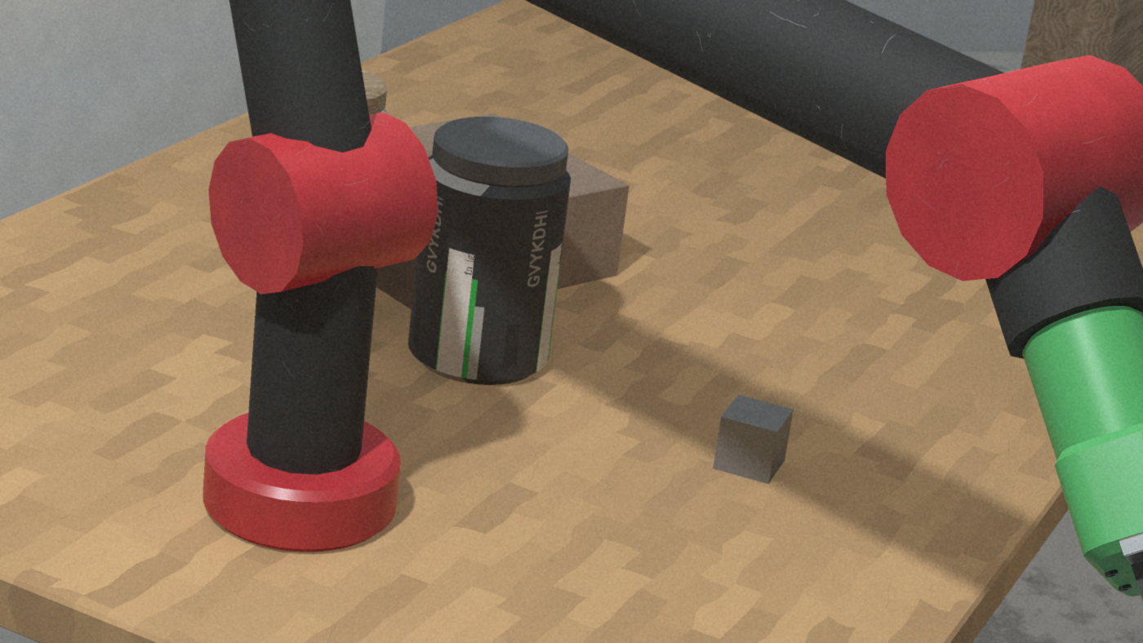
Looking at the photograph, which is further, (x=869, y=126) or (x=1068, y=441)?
(x=869, y=126)

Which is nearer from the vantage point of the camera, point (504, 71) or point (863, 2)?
point (504, 71)

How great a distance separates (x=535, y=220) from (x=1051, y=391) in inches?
19.92

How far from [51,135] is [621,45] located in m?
0.879

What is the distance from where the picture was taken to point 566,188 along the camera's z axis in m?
1.358

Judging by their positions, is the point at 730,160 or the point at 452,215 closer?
the point at 452,215

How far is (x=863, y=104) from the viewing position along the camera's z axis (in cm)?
93.6

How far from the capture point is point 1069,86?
0.910 m

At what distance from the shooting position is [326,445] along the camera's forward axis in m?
1.188

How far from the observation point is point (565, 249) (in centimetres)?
151.5

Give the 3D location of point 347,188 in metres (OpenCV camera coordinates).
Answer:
(-0.106, -0.063, 1.125)

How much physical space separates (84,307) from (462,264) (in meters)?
0.240

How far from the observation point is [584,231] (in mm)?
1519

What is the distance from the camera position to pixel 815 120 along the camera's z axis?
3.128 feet

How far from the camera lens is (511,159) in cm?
133.3

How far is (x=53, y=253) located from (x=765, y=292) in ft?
1.502

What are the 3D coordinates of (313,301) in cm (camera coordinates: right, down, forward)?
(-12.5, -1.0, 115.2)
